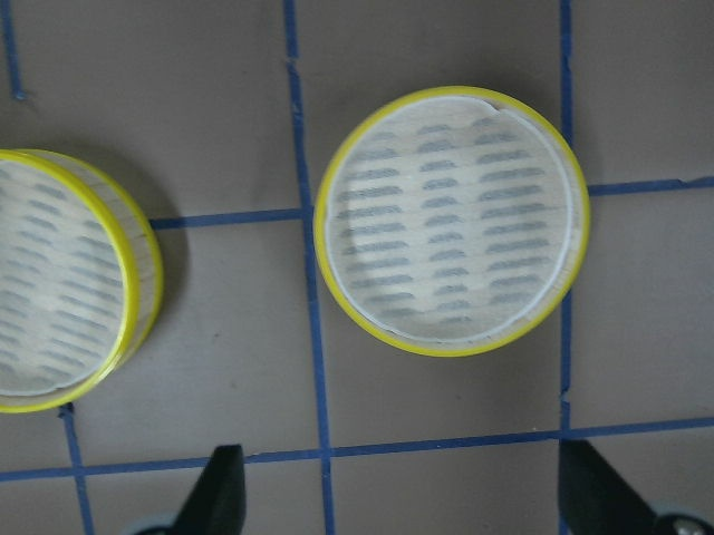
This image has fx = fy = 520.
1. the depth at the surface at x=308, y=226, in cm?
~47.7 centimetres
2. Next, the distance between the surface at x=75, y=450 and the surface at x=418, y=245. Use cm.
~39.2 centimetres
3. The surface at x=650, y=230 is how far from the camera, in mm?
~478 millimetres
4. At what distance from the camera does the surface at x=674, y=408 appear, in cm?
~50.9 centimetres
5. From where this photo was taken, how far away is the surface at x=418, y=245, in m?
~0.456 metres
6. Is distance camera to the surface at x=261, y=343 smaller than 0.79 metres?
yes
